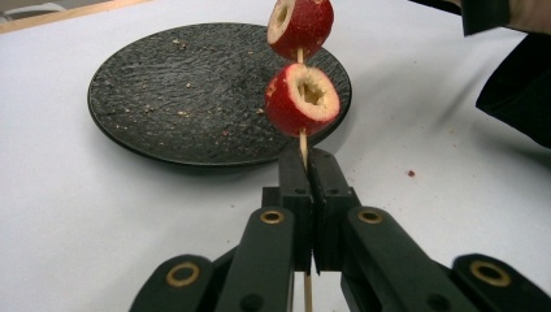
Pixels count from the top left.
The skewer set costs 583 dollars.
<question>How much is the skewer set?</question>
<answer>The skewer set costs 583 dollars.</answer>
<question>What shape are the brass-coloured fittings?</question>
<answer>Round</answer>
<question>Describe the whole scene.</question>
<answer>A black gripper reaches in from the bottom, holding a wooden skewer with two red-skinned fruits that have holes in them. Behind it, a black textured plate with some crumbs sits on a white surface. Other dark objects are partly visible at the upper right.</answer>
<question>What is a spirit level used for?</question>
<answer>Checking if a surface is level</answer>
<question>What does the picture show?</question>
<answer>A black gripper holds a thin wooden stick with two hollowed red fruits on it, in front of a dark plate.</answer>
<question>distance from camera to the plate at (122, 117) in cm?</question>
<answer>That's 19.7 centimeters.</answer>
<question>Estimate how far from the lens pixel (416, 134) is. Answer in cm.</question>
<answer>About 23.5 centimeters from the camera.</answer>
